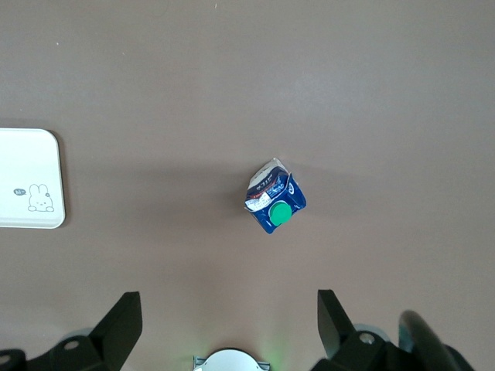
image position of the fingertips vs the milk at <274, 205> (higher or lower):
Lower
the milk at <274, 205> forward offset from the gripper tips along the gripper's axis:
0.273 meters
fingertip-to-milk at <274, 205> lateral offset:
Right 0.049 meters
